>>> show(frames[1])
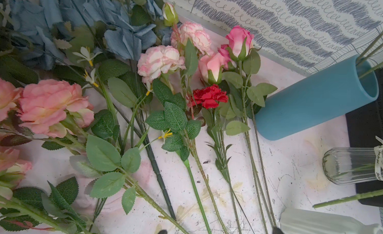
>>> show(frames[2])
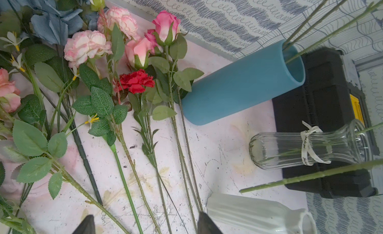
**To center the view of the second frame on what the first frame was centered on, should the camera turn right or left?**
Left

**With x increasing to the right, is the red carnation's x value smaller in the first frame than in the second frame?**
No

